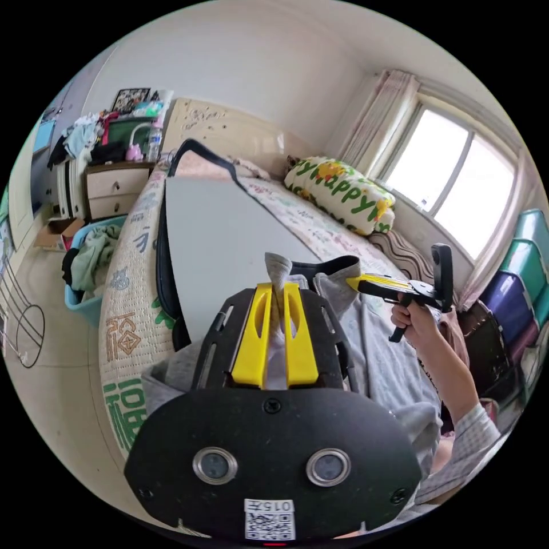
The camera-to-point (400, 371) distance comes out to 0.4 meters.
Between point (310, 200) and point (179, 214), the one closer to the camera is point (179, 214).
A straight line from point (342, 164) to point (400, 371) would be 1.9 meters long.
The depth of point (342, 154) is 1.8 meters.
